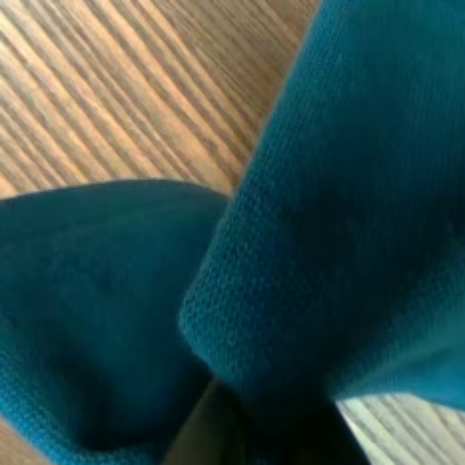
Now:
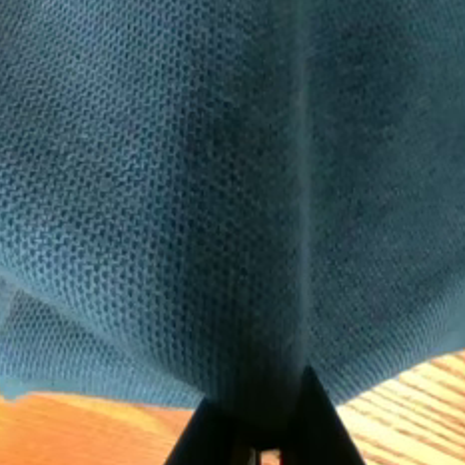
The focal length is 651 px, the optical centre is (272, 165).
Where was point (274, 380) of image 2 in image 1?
on the gripper
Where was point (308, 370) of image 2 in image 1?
on the gripper
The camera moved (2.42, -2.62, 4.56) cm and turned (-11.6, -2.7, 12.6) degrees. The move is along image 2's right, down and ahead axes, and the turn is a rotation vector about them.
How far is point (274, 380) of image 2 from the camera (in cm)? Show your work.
Same point in image 1: it moves with the camera, so can't triangulate
Depth: about 8.7 cm
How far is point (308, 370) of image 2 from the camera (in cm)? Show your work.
Same point in image 1: it moves with the camera, so can't triangulate
Depth: about 9.1 cm
